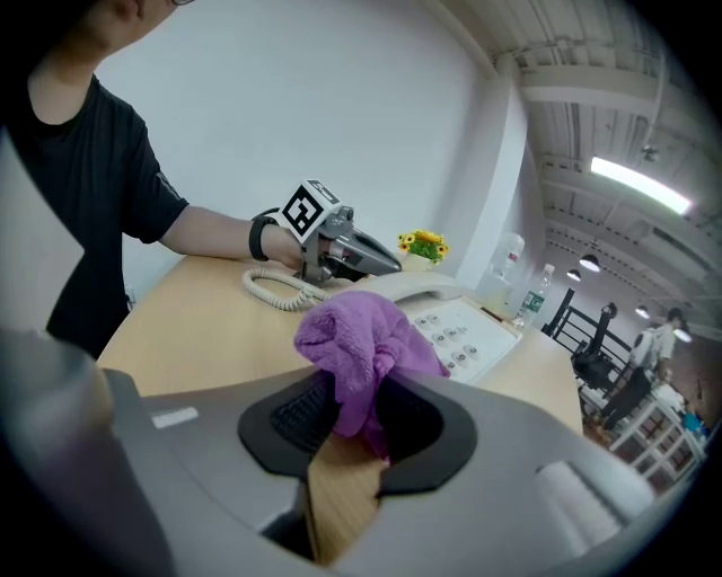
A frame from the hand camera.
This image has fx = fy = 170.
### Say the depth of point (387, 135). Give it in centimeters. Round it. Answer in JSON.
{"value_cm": 74}

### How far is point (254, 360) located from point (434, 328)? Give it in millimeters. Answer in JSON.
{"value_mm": 184}

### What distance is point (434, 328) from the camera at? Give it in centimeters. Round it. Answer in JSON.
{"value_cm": 18}

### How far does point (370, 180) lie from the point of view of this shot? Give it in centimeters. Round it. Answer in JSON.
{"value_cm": 82}

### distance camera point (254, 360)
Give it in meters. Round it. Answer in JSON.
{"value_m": 0.12}

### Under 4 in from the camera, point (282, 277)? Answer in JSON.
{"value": false}

